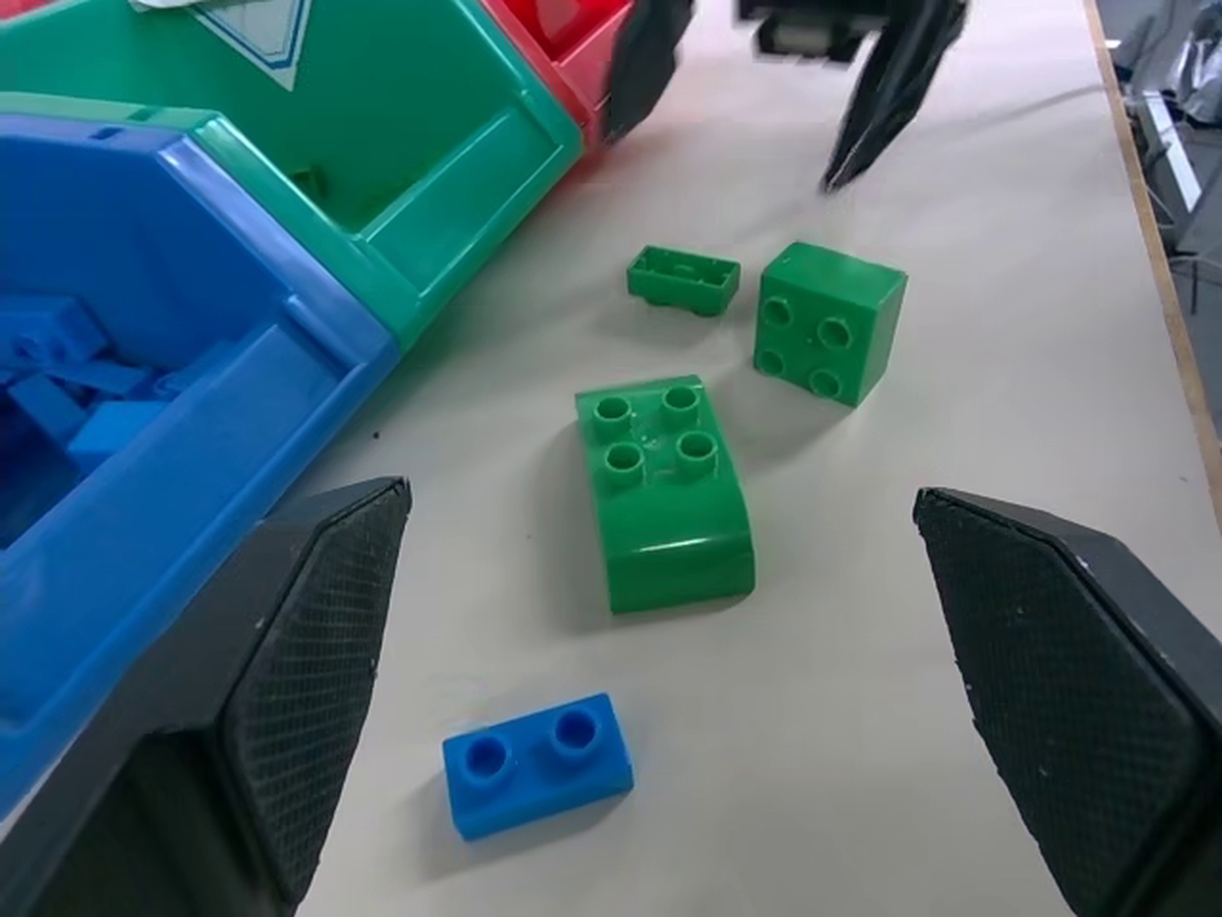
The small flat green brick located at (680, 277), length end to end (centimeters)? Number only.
3.5
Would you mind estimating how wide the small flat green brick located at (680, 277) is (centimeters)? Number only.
1.8
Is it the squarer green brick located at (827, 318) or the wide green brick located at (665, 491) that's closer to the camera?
wide green brick
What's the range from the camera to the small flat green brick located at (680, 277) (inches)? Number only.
9.2
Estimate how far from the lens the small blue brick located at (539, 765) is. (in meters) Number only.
0.131
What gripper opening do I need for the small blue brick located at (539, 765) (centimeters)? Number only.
1.8
